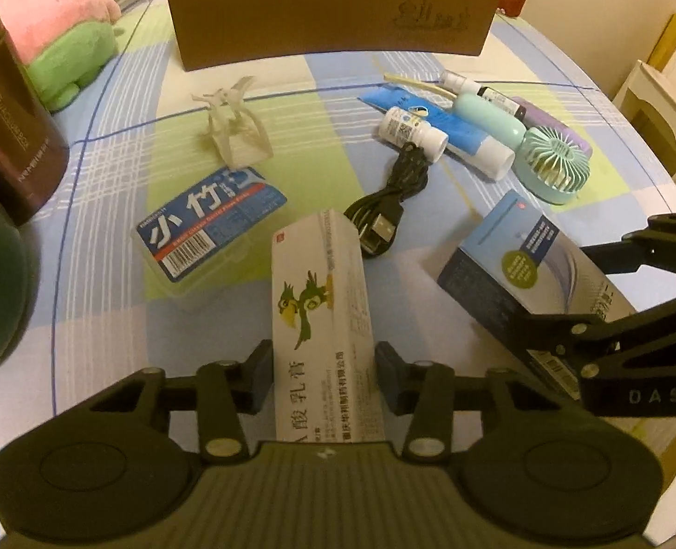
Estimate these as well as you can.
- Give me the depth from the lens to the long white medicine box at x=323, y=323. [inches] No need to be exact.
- 5in
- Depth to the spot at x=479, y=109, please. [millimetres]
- 248mm
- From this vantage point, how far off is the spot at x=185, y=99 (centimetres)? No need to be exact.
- 26cm
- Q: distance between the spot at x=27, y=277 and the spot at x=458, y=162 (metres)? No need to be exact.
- 0.33m
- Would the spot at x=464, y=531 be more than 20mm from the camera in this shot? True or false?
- True
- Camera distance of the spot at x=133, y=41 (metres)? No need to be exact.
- 0.32m
